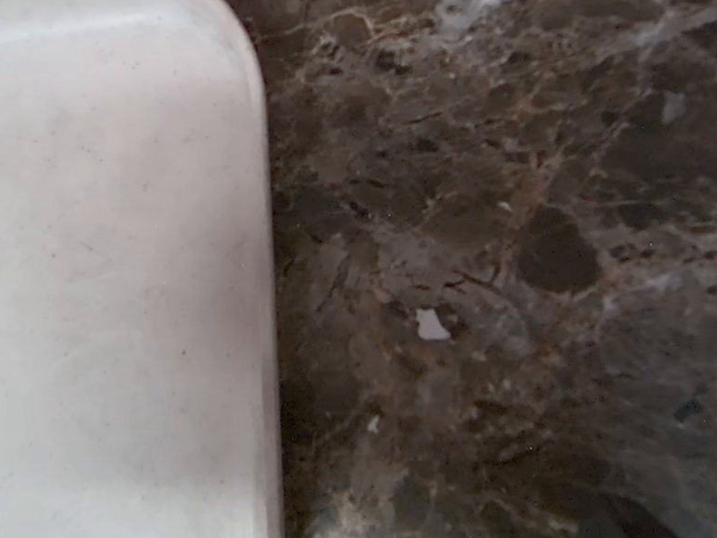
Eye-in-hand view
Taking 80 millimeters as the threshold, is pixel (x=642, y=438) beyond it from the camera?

yes

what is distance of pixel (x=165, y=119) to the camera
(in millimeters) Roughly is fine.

147 millimeters

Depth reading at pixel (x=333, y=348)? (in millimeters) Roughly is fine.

147 millimeters

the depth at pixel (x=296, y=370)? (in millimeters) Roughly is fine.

147 millimeters

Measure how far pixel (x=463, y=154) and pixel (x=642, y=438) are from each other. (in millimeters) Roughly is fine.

64 millimeters

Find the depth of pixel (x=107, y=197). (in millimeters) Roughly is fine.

149 millimeters

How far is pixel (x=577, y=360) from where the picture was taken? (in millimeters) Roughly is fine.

141 millimeters

